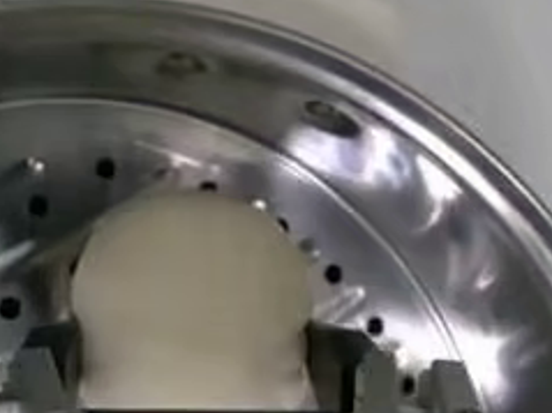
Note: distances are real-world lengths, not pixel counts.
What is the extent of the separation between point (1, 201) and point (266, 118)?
3.71 inches

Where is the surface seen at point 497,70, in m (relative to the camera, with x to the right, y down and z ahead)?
(0.133, -0.084, 0.486)

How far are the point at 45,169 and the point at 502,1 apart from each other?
34.9 centimetres

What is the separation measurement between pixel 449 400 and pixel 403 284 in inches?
4.10

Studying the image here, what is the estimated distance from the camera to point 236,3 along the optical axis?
0.415 m

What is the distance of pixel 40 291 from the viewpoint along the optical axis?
0.247 meters

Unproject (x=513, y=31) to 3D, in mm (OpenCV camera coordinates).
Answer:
(146, -110, 494)

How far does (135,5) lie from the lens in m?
0.241

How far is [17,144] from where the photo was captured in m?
0.244

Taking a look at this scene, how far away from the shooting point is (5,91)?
0.240 metres

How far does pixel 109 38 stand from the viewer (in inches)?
9.47

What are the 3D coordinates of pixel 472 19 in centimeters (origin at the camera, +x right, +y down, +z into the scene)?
(11.8, -11.6, 48.3)

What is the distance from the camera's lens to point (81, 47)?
0.787ft

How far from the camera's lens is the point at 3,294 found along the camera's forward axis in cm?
24.4

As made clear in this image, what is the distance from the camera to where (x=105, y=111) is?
250mm
